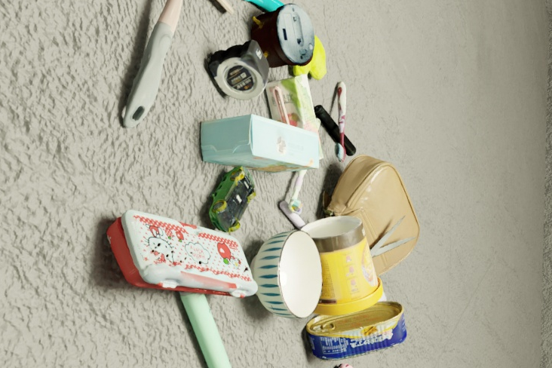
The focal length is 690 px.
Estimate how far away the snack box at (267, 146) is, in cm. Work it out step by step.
Endpoints: (199, 135), (319, 150)
Physical size ~ 15.4 cm
Size in pixels = sqrt((319 - 199)**2 + (150 - 135)**2) = 121 px
Distance from the camera = focal length * physical size / size in pixels = 690 * 15.4 / 121 = 87.8 cm
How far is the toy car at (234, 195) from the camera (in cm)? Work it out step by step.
Endpoints: (245, 168), (215, 229)
Physical size ~ 8.3 cm
Size in pixels = sqrt((245 - 215)**2 + (229 - 168)**2) = 68 px
Distance from the camera = focal length * physical size / size in pixels = 690 * 8.3 / 68 = 84.2 cm
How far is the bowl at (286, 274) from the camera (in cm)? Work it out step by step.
Endpoints: (286, 231), (286, 317)
Physical size ~ 11.4 cm
Size in pixels = 317 - 231 = 86 px
Distance from the camera = focal length * physical size / size in pixels = 690 * 11.4 / 86 = 91.5 cm
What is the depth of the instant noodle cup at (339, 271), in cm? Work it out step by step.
Endpoints: (335, 216), (351, 313)
Physical size ~ 14.2 cm
Size in pixels = sqrt((351 - 335)**2 + (313 - 216)**2) = 98 px
Distance from the camera = focal length * physical size / size in pixels = 690 * 14.2 / 98 = 100.0 cm
